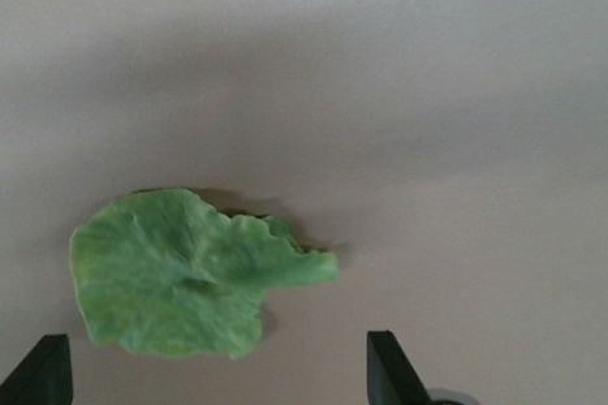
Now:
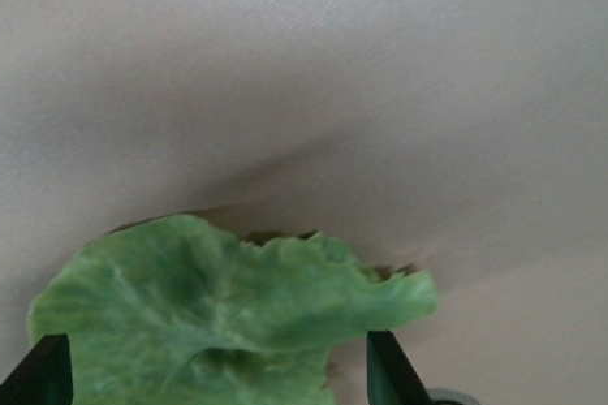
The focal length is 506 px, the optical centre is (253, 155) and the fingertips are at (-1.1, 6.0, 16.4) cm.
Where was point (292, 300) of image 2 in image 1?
[245, 256]
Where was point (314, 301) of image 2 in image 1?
[259, 259]
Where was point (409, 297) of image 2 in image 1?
[320, 267]
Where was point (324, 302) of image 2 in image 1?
[265, 261]
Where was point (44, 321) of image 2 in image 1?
[81, 242]
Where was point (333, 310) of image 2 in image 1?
[270, 267]
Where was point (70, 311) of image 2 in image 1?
[99, 239]
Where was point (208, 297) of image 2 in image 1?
[191, 244]
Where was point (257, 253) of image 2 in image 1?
[227, 222]
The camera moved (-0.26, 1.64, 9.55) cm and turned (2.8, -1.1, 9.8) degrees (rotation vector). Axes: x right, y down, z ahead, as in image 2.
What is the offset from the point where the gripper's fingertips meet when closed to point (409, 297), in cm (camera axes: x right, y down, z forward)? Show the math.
In image 1: (320, 267)
Lens distortion: small
Corrected for the turn = (320, 267) rotated by (-2.8, 1.1, -9.8) degrees = (351, 279)
Shift in x = 351 - 409 = -58 px
Pixels from centre = 351 - 253 = 98 px
Depth = (focal length * move right - pixels from centre * move ahead) / shift = (506 * (-0.26) - 98 * 9.55) / (-58) = (-131.56 - 935.9) / (-58) = -1067.46 / (-58) = 18.4 cm
Right of the camera = (x - centre x) * depth / focal length = (409 - 253) * 18.4 / 506 = 5.7 cm
Down from the camera = (y - centre y) * depth / focal length = (297 - 155) * 18.4 / 506 = 5.2 cm
From the fingertips = (right, down, depth) - fingertips = (5.7, 5.2, 18.4) - (-1.1, 6.0, 16.4) = (6.8, -0.8, 2.0) cm
Between the fingers? no
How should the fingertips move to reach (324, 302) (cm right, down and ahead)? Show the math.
In image 1: (265, 261)
Lens distortion: small
Corrected for the turn = (265, 261) rotated by (-2.8, 1.1, -9.8) degrees = (295, 283)
Shift in x = 295 - 324 = -29 px
Pixels from centre = 295 - 253 = 42 px
Depth = (focal length * move right - pixels from centre * move ahead) / shift = (506 * (-0.26) - 42 * 9.55) / (-29) = (-131.56 - 401.1) / (-29) = -532.66 / (-29) = 18.4 cm
Right of the camera = (x - centre x) * depth / focal length = (324 - 253) * 18.4 / 506 = 2.6 cm
Down from the camera = (y - centre y) * depth / focal length = (302 - 155) * 18.4 / 506 = 5.3 cm
From the fingertips = (right, down, depth) - fingertips = (2.6, 5.3, 18.4) - (-1.1, 6.0, 16.4) = (3.7, -0.7, 2.0) cm
Between the fingers? no
